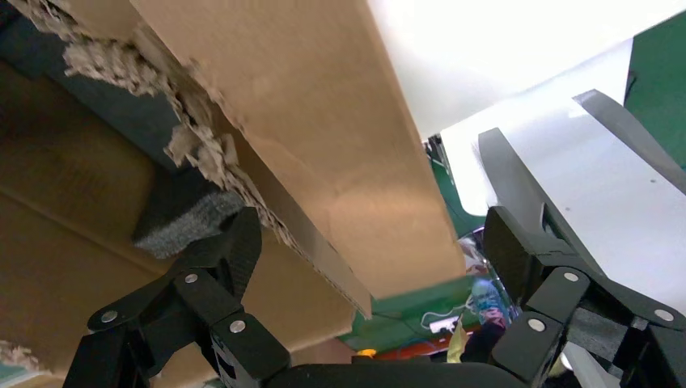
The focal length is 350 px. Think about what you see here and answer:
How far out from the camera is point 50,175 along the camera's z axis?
369 millimetres

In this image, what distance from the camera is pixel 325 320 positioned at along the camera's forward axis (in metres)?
0.313

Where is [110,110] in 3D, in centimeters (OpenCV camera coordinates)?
(-27.8, -10.5, 41.6)

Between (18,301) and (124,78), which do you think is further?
(18,301)

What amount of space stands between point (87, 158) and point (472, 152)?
2.608ft

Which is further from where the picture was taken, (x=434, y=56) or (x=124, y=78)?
(x=434, y=56)

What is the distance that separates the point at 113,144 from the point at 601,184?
78.4 cm

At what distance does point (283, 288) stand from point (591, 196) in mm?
586

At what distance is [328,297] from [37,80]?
14.95 inches

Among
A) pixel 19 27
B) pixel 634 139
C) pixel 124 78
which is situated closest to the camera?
pixel 124 78

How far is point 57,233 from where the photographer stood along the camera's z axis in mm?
362

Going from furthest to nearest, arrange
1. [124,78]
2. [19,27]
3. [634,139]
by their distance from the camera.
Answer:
[634,139] > [19,27] > [124,78]

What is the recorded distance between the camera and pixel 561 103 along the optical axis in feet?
2.669

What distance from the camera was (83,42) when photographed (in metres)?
0.133

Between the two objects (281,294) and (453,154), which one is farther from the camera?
(453,154)

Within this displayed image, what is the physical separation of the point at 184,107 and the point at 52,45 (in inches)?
11.26

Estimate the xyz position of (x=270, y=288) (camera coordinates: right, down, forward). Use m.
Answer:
(-0.073, 0.090, 0.350)

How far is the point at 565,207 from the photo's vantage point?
635 mm

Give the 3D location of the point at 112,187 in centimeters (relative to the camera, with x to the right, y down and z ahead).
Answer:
(-28.3, -1.4, 42.7)

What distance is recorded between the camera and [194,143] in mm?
171

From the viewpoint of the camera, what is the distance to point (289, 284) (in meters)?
0.346

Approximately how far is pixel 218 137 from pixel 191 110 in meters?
0.017

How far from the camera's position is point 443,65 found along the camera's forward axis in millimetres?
348
